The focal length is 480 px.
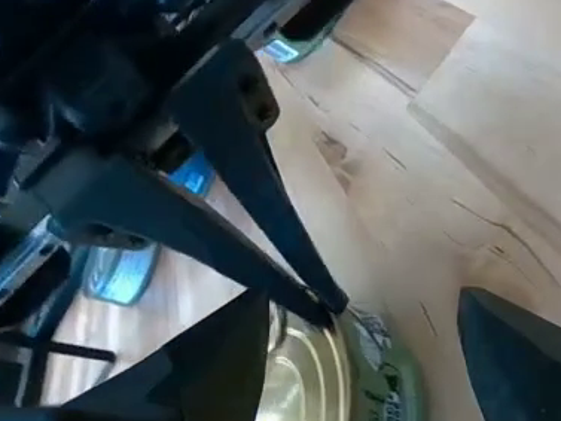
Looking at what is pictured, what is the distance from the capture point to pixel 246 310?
0.091m

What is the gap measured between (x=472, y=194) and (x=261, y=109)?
7.4cm

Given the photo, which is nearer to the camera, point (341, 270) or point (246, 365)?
point (246, 365)

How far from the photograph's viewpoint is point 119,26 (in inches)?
5.44

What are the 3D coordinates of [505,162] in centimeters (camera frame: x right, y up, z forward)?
(7.1, 1.5, 14.6)

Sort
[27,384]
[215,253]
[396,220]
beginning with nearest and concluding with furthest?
[215,253], [396,220], [27,384]

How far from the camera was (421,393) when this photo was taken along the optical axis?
0.140 meters

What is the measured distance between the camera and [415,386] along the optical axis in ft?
0.459

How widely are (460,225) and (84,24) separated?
0.125m

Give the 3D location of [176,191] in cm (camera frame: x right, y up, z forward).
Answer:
(-2.9, 0.5, 14.0)

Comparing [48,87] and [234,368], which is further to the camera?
[48,87]

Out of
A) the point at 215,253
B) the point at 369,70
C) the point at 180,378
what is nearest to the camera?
the point at 180,378

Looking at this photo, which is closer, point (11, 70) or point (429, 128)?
point (11, 70)

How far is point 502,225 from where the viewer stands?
13.9 cm

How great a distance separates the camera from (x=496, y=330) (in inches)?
3.26

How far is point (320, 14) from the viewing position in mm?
187

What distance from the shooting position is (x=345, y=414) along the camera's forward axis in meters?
0.125

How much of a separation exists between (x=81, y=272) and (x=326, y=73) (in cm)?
43.3

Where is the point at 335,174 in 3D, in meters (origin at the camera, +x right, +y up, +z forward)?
(0.026, 0.016, 0.224)

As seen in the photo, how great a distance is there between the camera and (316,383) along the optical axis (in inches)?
5.44

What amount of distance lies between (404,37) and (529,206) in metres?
0.114

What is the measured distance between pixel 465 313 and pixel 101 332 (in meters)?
0.416

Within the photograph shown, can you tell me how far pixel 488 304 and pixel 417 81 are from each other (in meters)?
0.130
